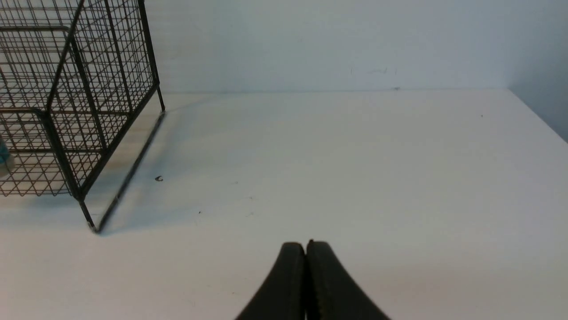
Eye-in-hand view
- Is the spot at (202, 306) in excess of 0.4 meters from the lens? Format: JSON
- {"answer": false}
- distance camera the spot at (147, 158)
Answer in metres. Round it. Format: JSON
- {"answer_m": 0.45}
- Find the distance between the spot at (27, 65) and the camera. Answer in metres. Round it. Format: JSON
- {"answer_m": 0.54}
- Estimate depth: the spot at (297, 38). Answer in metres. Round it. Format: JSON
- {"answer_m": 0.54}
- Distance of the spot at (27, 65) relative to the spot at (480, 40)? Answer in metres. Round it. Format: JSON
- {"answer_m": 0.61}
